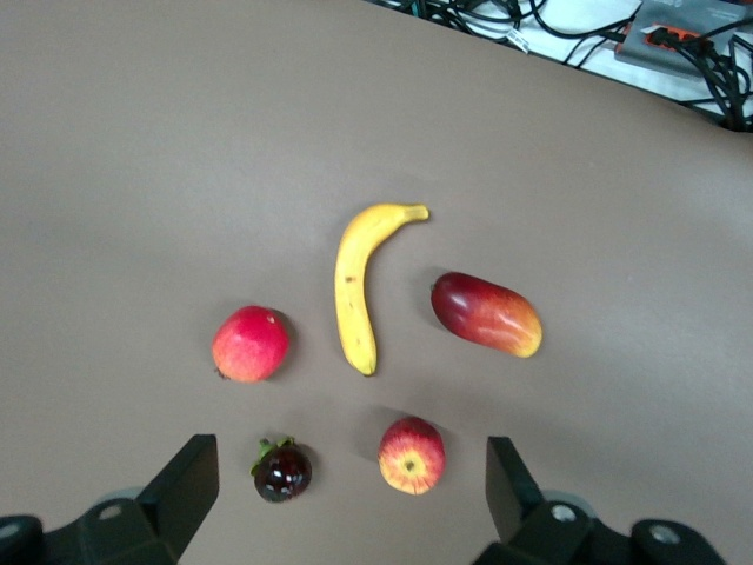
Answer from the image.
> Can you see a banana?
yes
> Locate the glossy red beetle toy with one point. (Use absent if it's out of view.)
absent
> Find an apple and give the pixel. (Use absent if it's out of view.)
<411, 453>
